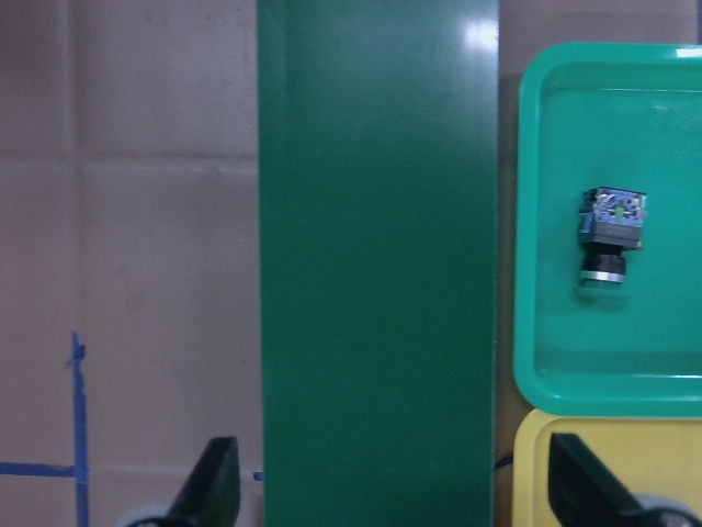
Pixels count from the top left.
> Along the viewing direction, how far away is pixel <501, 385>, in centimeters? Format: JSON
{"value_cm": 39.6}
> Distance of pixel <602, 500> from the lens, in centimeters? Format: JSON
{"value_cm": 11.3}
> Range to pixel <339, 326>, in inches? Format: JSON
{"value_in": 12.7}
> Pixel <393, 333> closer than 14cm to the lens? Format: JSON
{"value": false}
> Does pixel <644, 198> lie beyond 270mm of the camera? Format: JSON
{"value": true}
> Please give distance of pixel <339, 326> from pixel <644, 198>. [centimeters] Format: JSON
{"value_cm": 23.3}
